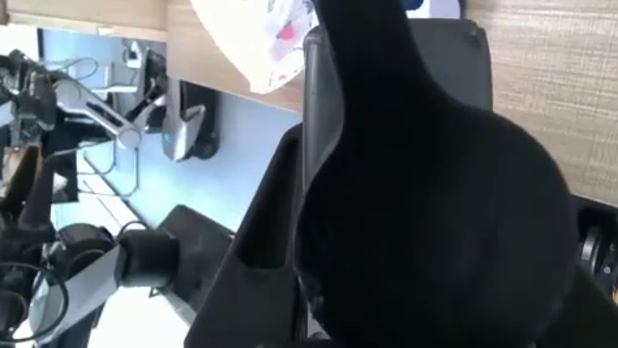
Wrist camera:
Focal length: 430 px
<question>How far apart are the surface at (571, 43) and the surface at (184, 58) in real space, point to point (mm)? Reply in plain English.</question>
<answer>A string stretched from the surface at (571, 43) to the surface at (184, 58) would measure 646 mm.</answer>
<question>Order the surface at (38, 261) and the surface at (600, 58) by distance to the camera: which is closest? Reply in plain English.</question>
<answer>The nearer to the camera, of the surface at (38, 261) and the surface at (600, 58), is the surface at (600, 58).</answer>
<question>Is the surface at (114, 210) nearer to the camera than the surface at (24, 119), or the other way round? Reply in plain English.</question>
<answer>Between the surface at (24, 119) and the surface at (114, 210), the one closer to the camera is the surface at (24, 119).</answer>
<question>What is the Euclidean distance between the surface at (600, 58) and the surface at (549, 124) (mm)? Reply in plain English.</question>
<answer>Taking depth into account, the surface at (600, 58) and the surface at (549, 124) are 58 mm apart.</answer>
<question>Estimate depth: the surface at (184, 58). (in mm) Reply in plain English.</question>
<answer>The distance from the camera to the surface at (184, 58) is 779 mm.</answer>
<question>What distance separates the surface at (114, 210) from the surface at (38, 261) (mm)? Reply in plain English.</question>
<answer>A string stretched from the surface at (114, 210) to the surface at (38, 261) would measure 2761 mm.</answer>
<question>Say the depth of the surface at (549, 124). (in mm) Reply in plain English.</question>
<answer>Measured from the camera, the surface at (549, 124) is 314 mm away.</answer>
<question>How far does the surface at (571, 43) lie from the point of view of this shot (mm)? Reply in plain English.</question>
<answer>The distance between the camera and the surface at (571, 43) comes out to 297 mm.</answer>
